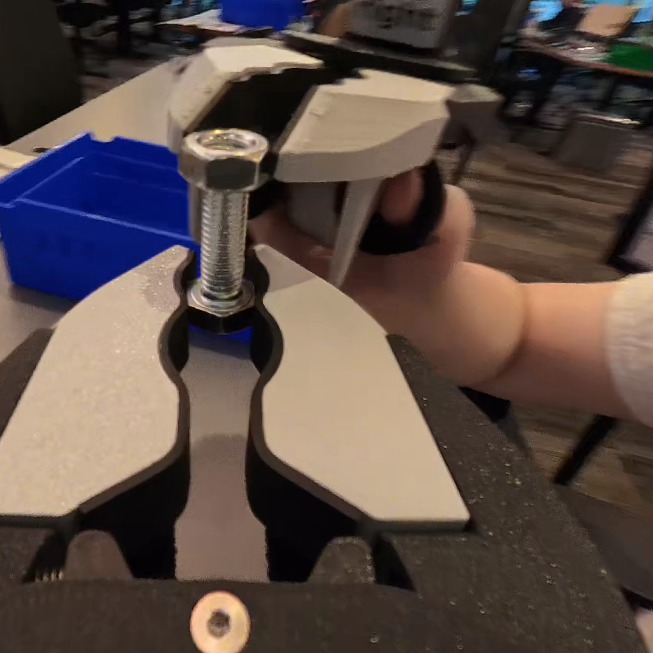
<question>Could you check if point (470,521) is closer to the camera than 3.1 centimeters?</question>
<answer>No</answer>
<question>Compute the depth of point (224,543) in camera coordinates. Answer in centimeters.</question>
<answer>Point (224,543) sits about 30.7 centimeters away.</answer>
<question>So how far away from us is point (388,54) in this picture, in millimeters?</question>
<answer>174 millimeters from the camera.</answer>
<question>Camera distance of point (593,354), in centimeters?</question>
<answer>Estimated at 38.6 centimeters.</answer>
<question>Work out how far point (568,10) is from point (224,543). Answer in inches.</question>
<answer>The distance is about 244.3 inches.</answer>
